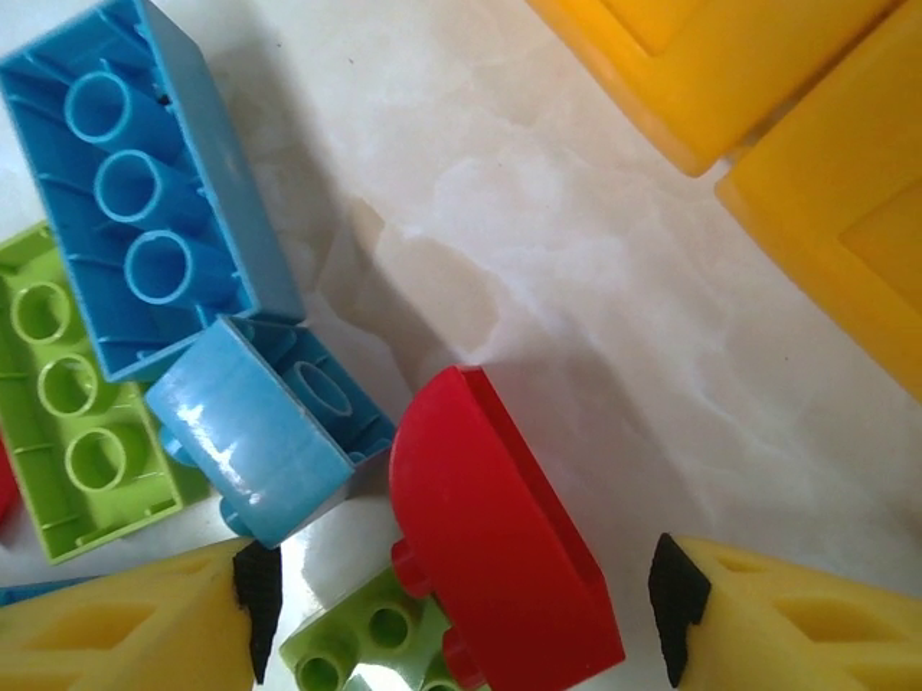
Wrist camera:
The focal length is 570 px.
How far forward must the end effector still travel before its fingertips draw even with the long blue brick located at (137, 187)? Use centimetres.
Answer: 3.8 centimetres
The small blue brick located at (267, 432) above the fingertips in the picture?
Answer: yes
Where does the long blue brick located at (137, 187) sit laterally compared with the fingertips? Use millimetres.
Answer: left 60 millimetres
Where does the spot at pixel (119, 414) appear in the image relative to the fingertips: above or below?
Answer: above
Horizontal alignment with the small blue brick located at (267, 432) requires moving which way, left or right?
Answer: left
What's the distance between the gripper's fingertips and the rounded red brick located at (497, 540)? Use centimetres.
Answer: 1.6 centimetres
